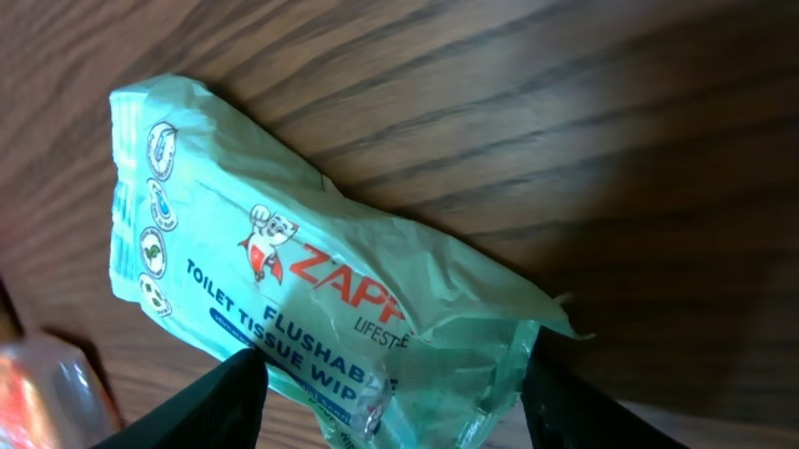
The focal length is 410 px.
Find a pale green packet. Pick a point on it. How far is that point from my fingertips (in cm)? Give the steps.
Where the fingertips would meet: at (395, 371), depth ≈ 9.5 cm
Pale green packet: at (262, 263), depth ≈ 9.2 cm
Ahead = object depth − fingertip depth = 9.2 − 9.5 = -0.3 cm
Right of the fingertips ≈ -3.0 cm
Down from the fingertips ≈ -2.5 cm
Straight-line distance = √(ahead² + right² + down²) = √((-0.3)² + (-3.0)² + (-2.5)²) = 3.9 cm
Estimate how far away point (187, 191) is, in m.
0.099
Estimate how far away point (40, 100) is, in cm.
15.0
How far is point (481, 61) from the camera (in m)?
0.082
